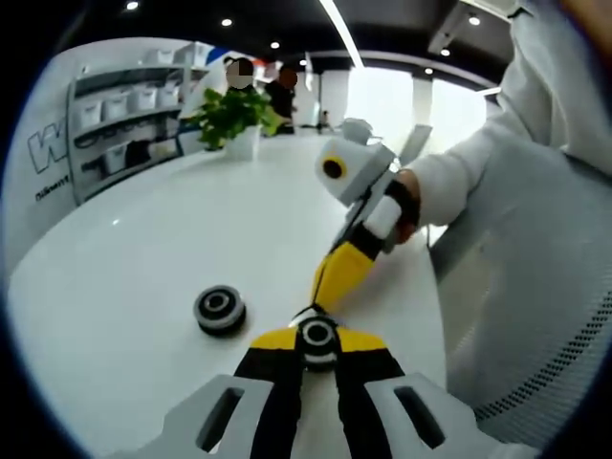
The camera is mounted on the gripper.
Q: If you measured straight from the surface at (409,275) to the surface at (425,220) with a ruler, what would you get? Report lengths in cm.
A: 6.6
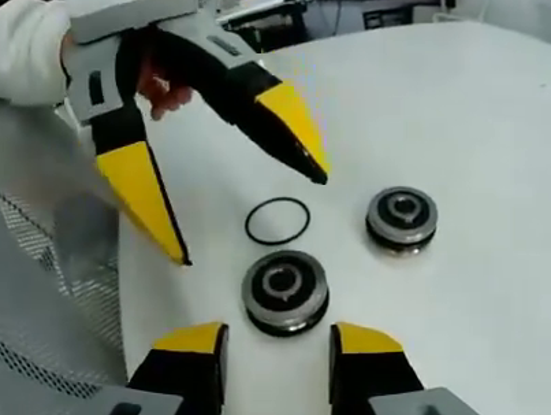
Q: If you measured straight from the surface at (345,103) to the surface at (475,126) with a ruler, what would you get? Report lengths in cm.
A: 14.9
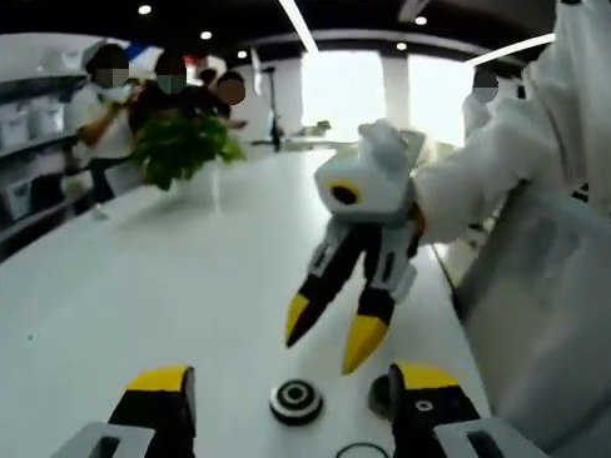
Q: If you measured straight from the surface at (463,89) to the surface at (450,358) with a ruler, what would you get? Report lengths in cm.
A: 554.5
